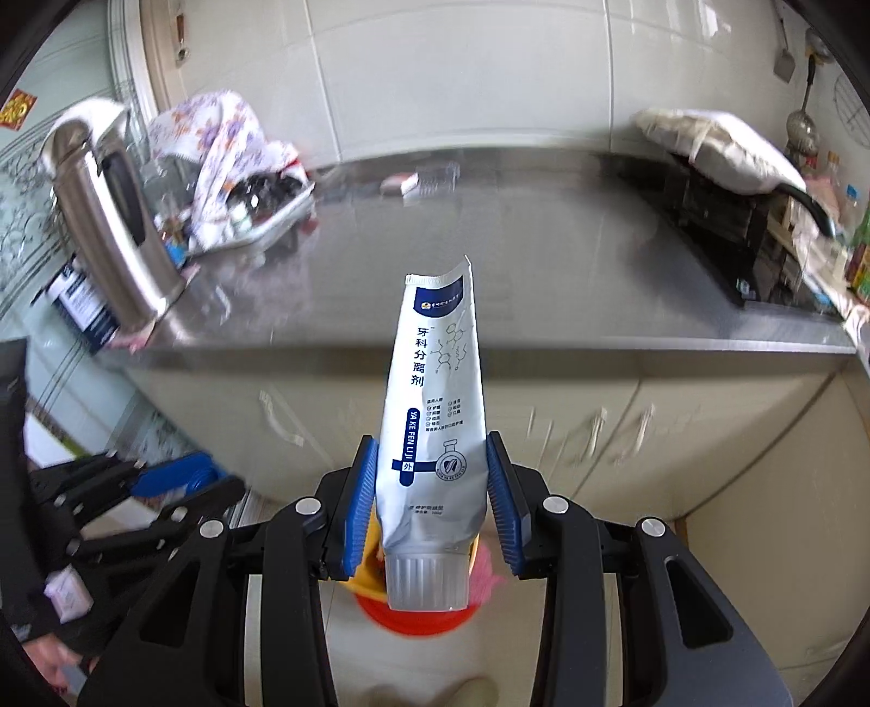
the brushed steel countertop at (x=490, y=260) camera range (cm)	33.8
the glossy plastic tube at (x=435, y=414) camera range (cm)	12.5
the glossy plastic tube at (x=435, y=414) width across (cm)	3.9
